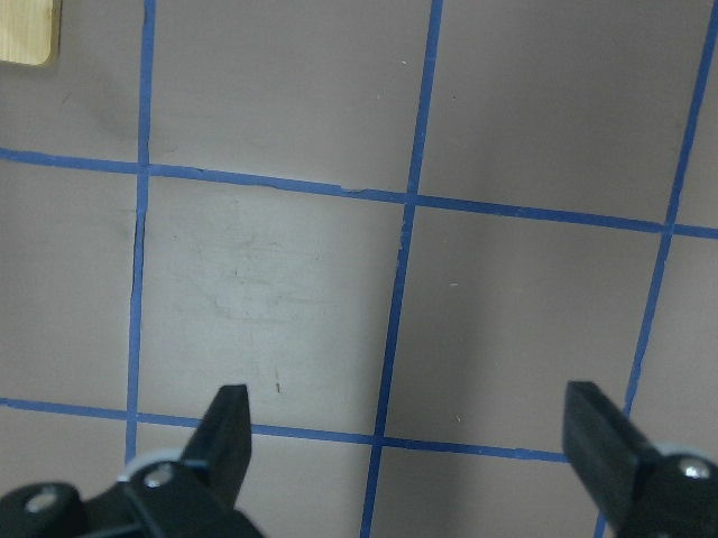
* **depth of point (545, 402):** 51.1 centimetres.
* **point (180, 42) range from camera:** 44.5 centimetres.
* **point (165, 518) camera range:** 8.6 centimetres.
